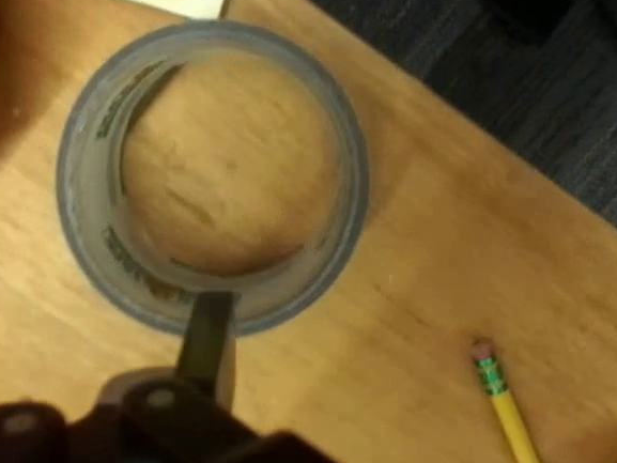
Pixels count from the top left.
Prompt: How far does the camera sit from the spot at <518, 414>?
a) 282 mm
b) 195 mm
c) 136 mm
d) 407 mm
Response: a)

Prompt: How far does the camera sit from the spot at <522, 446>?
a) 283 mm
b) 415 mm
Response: a)

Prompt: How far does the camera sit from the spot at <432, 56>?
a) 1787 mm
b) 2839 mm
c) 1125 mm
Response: c)

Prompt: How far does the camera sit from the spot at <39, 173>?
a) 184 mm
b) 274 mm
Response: b)

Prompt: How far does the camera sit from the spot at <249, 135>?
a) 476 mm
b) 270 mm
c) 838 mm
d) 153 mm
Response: b)

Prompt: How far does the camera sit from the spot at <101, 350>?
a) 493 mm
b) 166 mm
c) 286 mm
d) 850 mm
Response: c)

